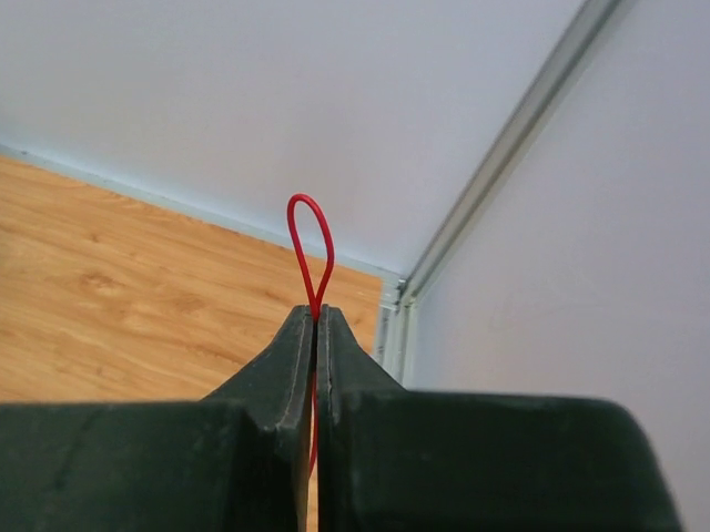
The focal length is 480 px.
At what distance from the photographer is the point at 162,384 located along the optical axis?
519mm

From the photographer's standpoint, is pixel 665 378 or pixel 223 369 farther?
pixel 223 369

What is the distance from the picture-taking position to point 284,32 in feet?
1.655

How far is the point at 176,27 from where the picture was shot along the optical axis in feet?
1.683

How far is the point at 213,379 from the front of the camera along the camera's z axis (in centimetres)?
54.1

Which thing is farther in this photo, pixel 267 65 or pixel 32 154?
pixel 32 154

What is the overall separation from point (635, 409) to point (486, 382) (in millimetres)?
179

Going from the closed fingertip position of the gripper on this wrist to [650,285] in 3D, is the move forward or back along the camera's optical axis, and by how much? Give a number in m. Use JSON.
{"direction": "forward", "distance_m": 0.154}

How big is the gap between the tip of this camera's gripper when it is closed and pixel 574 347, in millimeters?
270

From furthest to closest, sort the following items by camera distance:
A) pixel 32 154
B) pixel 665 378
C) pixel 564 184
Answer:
pixel 32 154 > pixel 564 184 > pixel 665 378

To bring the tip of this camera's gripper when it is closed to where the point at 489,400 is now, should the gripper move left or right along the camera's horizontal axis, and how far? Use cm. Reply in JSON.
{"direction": "right", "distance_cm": 2.9}

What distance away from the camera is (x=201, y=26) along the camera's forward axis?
509 mm

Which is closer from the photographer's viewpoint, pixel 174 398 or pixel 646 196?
pixel 646 196

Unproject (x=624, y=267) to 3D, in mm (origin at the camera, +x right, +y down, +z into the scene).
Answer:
(177, 1, 330)

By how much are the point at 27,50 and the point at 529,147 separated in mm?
611

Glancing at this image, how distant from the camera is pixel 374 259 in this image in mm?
738

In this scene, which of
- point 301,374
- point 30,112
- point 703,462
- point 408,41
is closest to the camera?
point 301,374

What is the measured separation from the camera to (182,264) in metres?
0.626

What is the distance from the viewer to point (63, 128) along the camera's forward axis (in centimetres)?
63.2

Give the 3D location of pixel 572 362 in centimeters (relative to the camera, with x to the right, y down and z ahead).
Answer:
(15.2, 6.8, 34.7)

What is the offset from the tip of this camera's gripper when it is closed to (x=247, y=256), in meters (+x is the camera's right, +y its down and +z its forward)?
(-0.134, -0.031, 0.520)

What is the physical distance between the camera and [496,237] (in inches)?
21.08

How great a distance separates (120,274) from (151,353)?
121mm

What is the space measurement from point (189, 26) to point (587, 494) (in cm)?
59.0

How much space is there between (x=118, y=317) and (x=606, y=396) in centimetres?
50.3

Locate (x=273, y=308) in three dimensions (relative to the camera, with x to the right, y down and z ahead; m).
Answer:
(-0.109, 0.056, 0.624)

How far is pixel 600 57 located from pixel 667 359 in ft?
0.973
